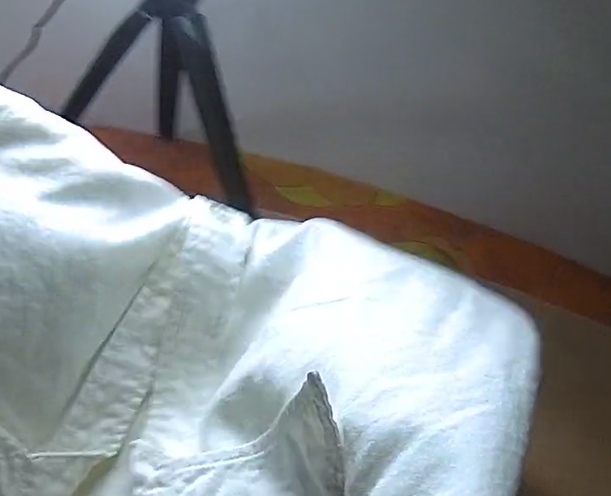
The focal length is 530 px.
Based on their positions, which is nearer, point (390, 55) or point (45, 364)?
point (45, 364)

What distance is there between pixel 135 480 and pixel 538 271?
0.343 m

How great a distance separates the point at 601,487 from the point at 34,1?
54.6 centimetres

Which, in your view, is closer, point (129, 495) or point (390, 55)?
point (129, 495)

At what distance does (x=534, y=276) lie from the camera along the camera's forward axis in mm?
386

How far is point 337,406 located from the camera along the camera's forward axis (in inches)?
4.93

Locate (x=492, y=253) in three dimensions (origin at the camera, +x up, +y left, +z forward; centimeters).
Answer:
(0.0, -14.6, 39.9)

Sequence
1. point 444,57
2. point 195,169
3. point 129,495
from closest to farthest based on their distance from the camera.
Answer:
point 129,495 → point 444,57 → point 195,169

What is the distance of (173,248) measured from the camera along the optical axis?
0.202 meters

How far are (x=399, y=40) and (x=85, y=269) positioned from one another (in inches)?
10.68

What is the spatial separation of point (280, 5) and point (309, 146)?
0.120 m

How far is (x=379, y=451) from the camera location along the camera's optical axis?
0.107m

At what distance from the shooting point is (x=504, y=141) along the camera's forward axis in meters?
0.380

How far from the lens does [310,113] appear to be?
0.408m

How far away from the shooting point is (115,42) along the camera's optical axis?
0.279 metres

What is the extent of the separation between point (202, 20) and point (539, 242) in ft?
1.039

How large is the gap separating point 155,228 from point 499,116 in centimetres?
27.6

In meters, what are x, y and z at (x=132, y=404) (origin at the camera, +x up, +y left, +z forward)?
(-0.055, 0.066, 0.184)

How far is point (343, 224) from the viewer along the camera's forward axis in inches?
15.02

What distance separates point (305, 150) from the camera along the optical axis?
1.404 feet

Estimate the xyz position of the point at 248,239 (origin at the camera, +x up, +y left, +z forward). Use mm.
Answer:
(4, 22, 205)

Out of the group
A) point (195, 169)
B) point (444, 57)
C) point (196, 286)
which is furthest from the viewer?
point (195, 169)

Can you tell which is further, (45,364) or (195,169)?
(195,169)
